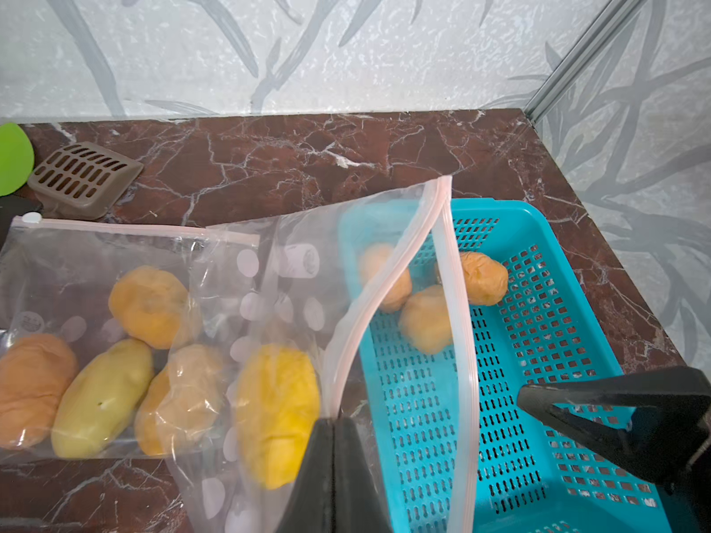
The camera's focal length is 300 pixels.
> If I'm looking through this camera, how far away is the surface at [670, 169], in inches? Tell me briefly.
The range from the camera to the surface at [670, 169] is 20.8 inches.
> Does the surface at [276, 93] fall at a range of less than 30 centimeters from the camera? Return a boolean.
False
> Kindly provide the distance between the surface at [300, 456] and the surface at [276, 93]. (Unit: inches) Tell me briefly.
The surface at [300, 456] and the surface at [276, 93] sit about 19.2 inches from each other.
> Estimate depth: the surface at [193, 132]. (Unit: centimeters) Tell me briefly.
In this image, the depth of the surface at [193, 132] is roughly 42.8 centimeters.
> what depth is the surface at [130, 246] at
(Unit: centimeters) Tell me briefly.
The camera is separated from the surface at [130, 246] by 32.0 centimeters.
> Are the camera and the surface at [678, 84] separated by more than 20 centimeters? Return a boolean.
True
